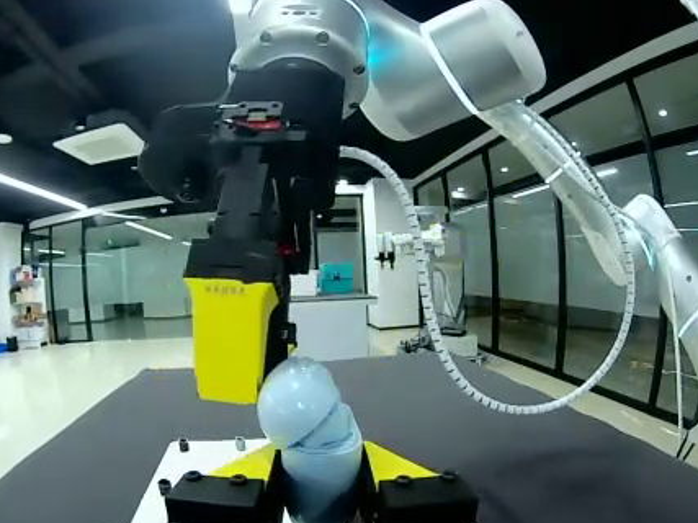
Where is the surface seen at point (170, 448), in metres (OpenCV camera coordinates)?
(-0.181, 0.184, 0.276)

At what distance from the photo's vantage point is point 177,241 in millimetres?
4700

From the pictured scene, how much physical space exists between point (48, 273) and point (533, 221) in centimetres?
688.7

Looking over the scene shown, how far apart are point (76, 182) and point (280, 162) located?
5.56 m

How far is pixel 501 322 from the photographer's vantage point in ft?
10.67

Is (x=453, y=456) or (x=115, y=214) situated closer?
(x=453, y=456)

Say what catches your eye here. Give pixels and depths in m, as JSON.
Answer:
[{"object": "case", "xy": [308, 438], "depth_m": 0.086}]

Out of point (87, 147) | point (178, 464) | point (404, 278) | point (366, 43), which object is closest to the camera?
point (366, 43)

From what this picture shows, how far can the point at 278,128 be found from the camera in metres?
0.12

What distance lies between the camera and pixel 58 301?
415.6cm

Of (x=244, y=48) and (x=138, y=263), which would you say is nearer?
(x=244, y=48)

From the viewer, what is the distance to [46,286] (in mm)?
4140

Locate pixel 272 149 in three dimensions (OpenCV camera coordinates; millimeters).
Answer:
(-27, -41, 117)

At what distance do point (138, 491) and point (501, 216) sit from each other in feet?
12.08

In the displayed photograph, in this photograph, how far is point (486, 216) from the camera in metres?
3.60

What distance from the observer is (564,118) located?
214.1cm

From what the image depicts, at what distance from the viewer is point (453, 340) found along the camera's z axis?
2.72 meters

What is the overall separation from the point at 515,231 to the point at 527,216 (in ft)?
0.71
